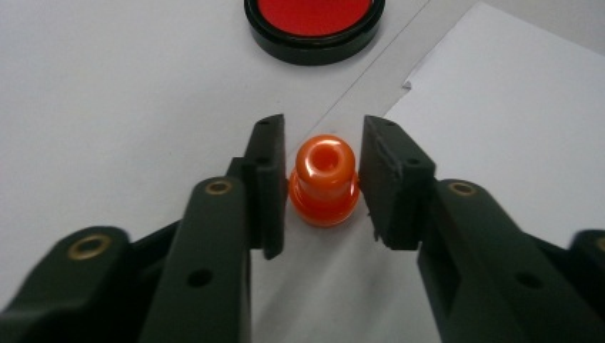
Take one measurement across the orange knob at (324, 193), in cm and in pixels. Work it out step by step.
True size: about 3.3 cm
Opposite edges: (324, 135), (324, 226)
Apparent size = 226 - 135 = 91 px
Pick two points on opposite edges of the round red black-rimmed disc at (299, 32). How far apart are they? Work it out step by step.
True size: about 5.7 cm
Opposite edges: (253, 32), (375, 32)
Apparent size = 375 - 253 = 122 px
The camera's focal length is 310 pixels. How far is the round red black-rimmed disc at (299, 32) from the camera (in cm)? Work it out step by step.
Depth = focal length * true size / apparent size = 310 * 5.7 / 122 = 14.5 cm
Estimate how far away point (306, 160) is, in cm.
10.0
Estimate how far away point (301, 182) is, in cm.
10.0
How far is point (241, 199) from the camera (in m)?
0.070
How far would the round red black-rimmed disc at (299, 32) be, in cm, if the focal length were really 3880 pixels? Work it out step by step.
Depth = focal length * true size / apparent size = 3880 * 5.7 / 122 = 181.3 cm
